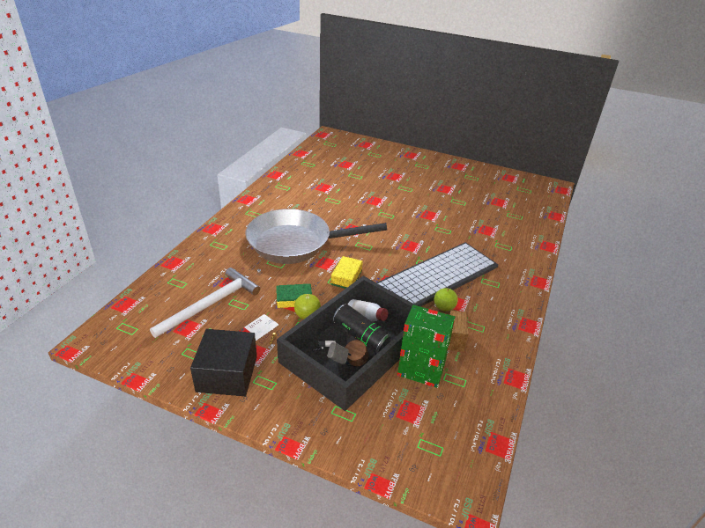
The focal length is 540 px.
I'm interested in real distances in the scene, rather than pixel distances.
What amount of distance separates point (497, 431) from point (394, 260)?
588mm

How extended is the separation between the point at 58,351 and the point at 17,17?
138.5cm

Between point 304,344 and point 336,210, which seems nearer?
point 304,344

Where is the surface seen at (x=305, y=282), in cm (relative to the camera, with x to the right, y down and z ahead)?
(-12.6, 5.1, 144.7)

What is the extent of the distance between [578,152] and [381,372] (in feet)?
3.90

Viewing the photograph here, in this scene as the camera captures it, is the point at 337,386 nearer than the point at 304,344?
Yes

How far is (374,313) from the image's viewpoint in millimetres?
1276

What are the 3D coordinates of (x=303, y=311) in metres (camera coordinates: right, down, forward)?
(-0.118, 0.116, 1.299)

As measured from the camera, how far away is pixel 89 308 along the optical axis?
2356mm

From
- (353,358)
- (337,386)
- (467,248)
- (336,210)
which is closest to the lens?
(337,386)

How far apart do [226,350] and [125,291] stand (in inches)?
16.42

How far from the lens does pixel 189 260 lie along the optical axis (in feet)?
4.92

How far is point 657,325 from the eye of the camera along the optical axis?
243.6 centimetres

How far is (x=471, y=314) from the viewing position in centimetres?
137.8

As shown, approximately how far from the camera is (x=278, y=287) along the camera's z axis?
1.39m

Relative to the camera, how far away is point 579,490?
178.5 centimetres

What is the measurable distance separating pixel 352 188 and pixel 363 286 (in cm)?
58.0

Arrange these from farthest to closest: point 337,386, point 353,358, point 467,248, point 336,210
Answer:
point 336,210 → point 467,248 → point 353,358 → point 337,386

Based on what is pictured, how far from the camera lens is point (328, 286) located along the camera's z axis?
4.723ft

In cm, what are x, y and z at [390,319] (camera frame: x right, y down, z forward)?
(9.5, 13.9, 134.5)

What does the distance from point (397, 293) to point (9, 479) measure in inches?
55.06

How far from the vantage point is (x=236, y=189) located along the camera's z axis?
9.300 feet
